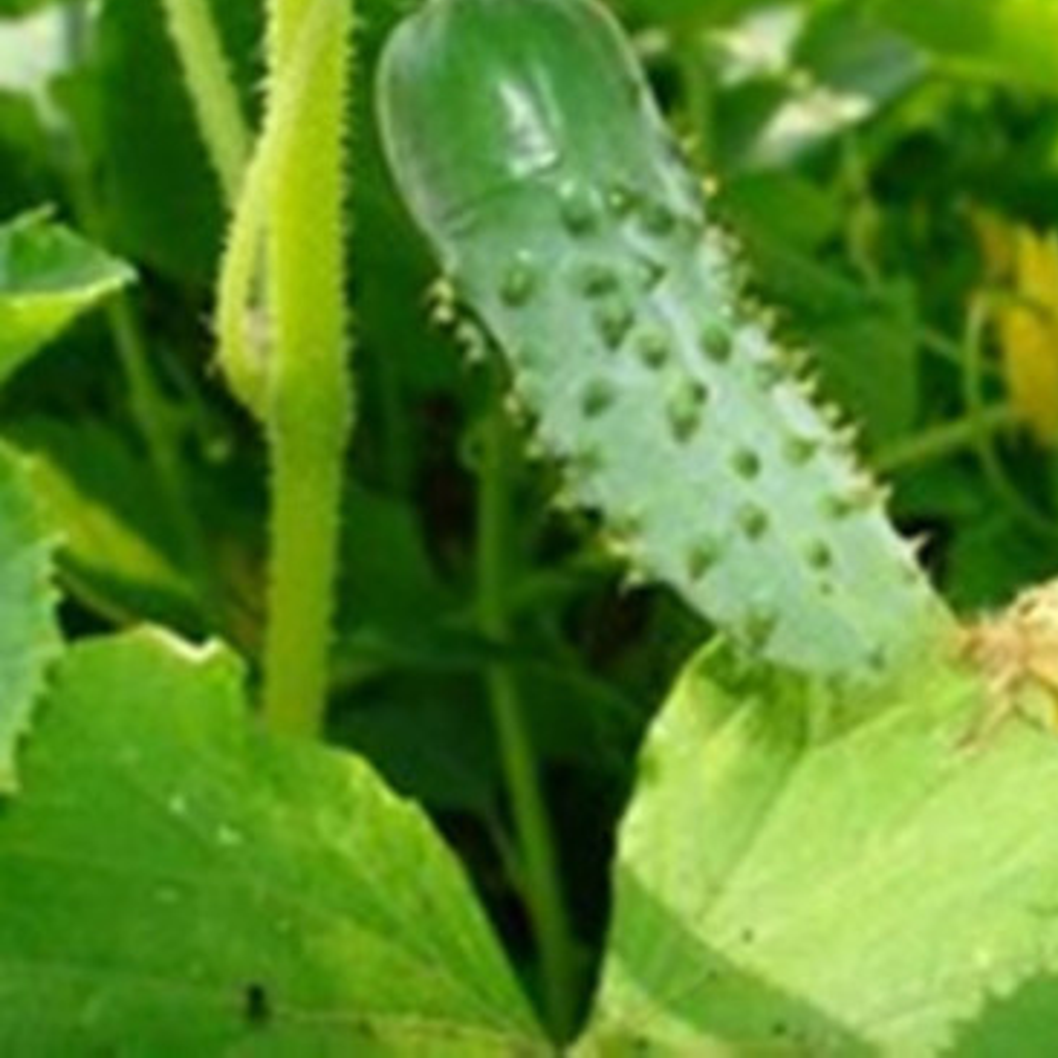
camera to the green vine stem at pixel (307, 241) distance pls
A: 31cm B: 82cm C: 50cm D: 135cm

B

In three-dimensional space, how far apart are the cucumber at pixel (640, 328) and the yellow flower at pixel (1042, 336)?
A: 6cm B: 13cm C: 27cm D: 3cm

C

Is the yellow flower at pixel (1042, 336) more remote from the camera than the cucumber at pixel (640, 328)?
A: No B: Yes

B

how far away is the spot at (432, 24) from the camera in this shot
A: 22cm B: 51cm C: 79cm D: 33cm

C

